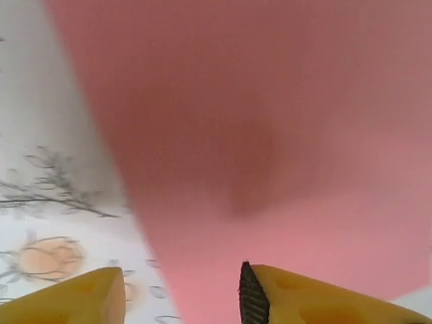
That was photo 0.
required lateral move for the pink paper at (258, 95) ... right
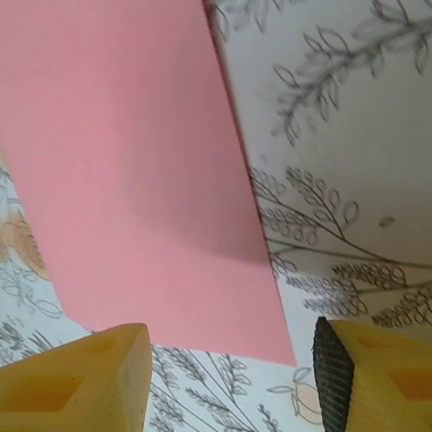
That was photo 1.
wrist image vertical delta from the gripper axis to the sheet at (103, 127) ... 3.2 cm up
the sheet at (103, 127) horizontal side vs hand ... left
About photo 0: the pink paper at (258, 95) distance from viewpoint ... 10.5 cm
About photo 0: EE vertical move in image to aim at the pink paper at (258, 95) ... up
